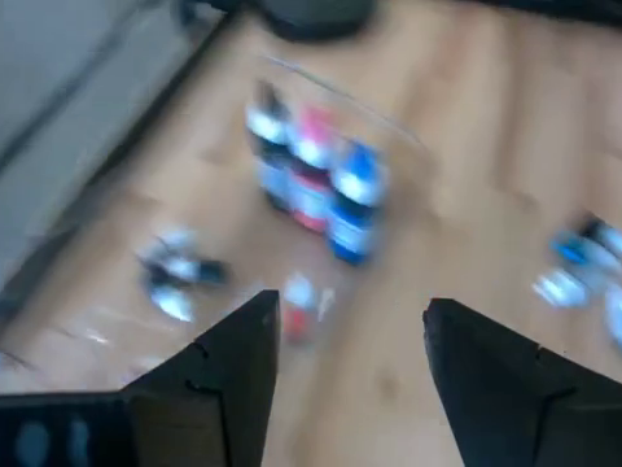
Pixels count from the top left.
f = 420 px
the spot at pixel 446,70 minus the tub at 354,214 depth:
21.8 centimeters
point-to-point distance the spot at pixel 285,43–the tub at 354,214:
35.8 centimeters
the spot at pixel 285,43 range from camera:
56.0 centimeters
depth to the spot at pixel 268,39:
56.9 centimeters
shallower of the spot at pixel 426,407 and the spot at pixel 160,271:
the spot at pixel 426,407
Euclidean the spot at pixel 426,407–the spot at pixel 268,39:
49.2 centimeters
